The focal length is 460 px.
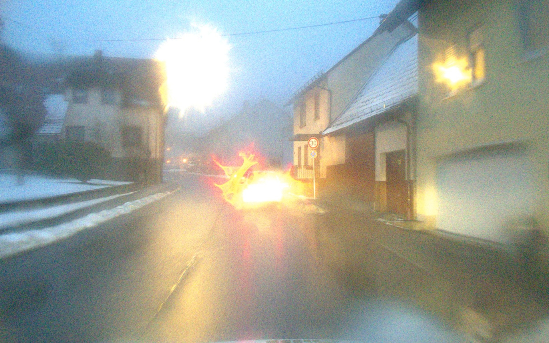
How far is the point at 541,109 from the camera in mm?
8630

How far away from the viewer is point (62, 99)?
32760 millimetres

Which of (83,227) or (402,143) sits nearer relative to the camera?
(83,227)

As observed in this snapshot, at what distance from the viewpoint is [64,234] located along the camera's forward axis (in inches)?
411

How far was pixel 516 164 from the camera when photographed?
998 cm

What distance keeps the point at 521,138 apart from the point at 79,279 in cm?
837

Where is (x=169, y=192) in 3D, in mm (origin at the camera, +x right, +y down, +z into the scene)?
(-6484, 1359, 27242)

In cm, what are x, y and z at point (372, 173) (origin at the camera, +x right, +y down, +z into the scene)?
(370, 17, 1818)

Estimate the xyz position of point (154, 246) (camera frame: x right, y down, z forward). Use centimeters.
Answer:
(-252, 150, 935)

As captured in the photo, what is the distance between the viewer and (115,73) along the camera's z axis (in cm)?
3643

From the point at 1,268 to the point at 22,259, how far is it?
0.71 meters

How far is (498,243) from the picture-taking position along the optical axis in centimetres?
1065

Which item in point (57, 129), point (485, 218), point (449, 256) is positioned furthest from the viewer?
point (57, 129)

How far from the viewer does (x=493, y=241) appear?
10991mm

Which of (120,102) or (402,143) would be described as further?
(120,102)

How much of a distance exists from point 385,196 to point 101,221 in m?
10.1

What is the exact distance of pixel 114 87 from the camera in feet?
110

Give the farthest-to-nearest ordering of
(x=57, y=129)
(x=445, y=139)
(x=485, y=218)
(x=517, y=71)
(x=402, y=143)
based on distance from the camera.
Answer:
(x=57, y=129) → (x=402, y=143) → (x=445, y=139) → (x=485, y=218) → (x=517, y=71)

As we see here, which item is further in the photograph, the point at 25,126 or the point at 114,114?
the point at 114,114

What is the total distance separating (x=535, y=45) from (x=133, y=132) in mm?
29446

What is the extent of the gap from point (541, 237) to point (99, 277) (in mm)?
7679

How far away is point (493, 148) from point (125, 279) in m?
8.14

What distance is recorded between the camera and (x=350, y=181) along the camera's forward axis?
20749mm
